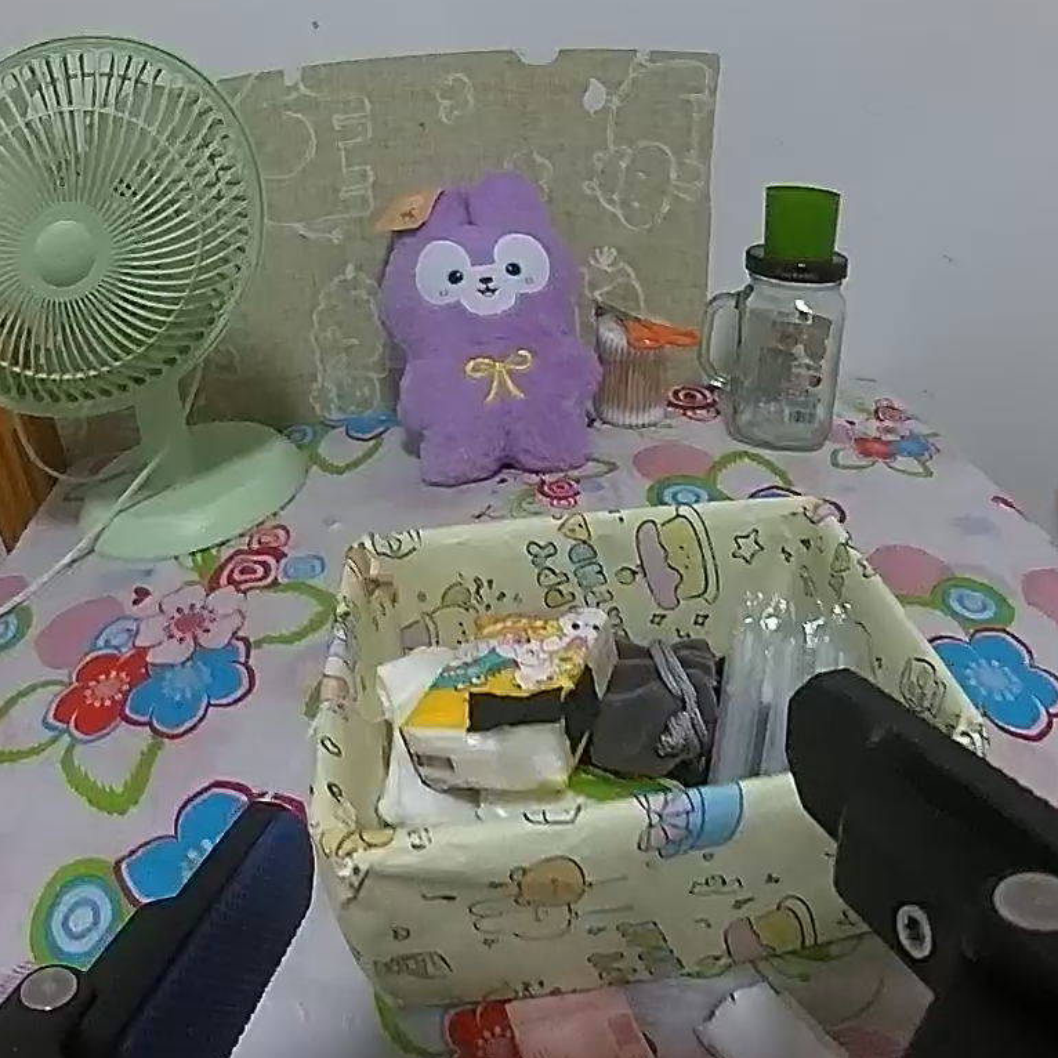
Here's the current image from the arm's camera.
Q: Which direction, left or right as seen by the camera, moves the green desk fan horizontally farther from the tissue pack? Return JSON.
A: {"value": "left"}
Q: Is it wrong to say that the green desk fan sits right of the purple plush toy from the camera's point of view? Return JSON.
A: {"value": "yes"}
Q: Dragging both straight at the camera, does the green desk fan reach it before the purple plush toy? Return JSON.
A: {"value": "yes"}
